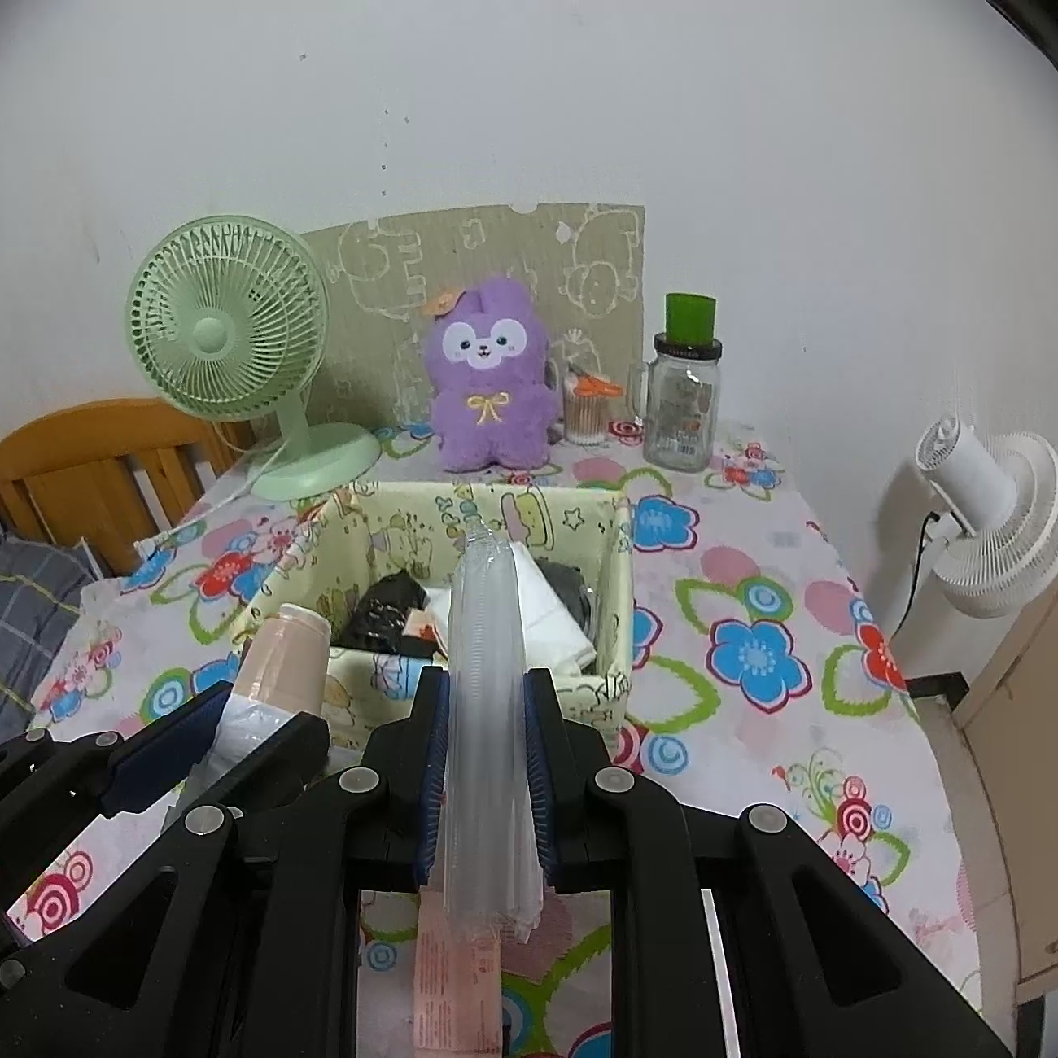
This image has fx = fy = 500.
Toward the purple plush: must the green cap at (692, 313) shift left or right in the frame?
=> left
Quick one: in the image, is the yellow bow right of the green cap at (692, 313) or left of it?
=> left
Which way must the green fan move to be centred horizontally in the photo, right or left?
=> right
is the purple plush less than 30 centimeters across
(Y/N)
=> Y
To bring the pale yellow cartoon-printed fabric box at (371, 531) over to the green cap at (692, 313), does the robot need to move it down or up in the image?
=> up
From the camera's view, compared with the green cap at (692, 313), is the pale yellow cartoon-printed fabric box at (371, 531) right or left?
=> left
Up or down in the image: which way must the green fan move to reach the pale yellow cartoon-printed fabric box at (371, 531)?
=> down
